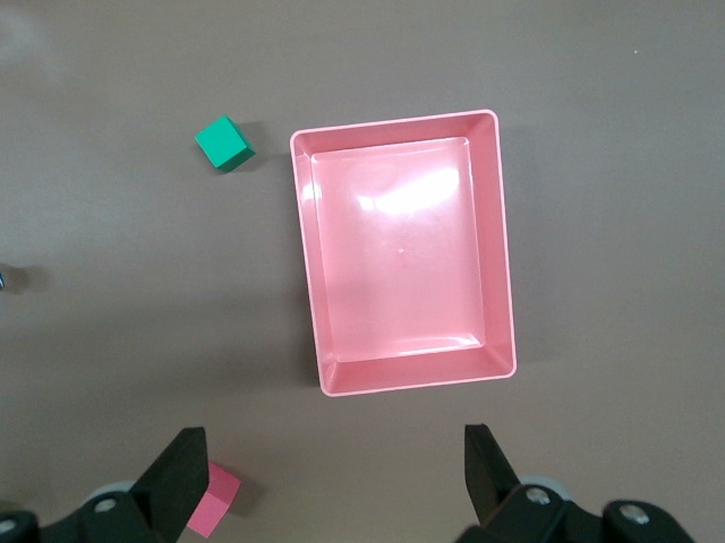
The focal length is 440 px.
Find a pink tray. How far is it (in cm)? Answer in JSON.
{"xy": [401, 197], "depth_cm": 59.8}
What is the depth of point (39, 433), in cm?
64.6
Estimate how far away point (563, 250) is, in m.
0.605
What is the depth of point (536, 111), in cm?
58.2
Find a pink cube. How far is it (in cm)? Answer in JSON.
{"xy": [212, 508], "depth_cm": 59.7}
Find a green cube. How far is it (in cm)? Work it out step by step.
Position in the image: (222, 141)
Opposite edges: (211, 125), (238, 165)
Apparent size = sqrt((238 - 211)^2 + (165 - 125)^2) = 48 px
Actual size ≈ 5.8 cm
Depth = focal length * actual size / apparent size = 440 * 5.8 / 48 = 53.2 cm
